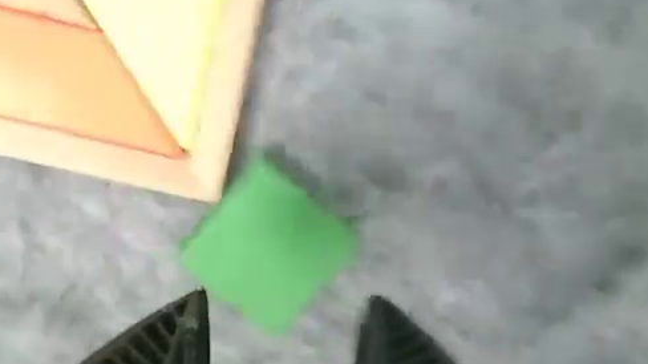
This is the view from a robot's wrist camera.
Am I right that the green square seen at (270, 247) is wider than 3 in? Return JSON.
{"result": false}
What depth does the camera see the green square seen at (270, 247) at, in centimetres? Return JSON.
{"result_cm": 16.0}
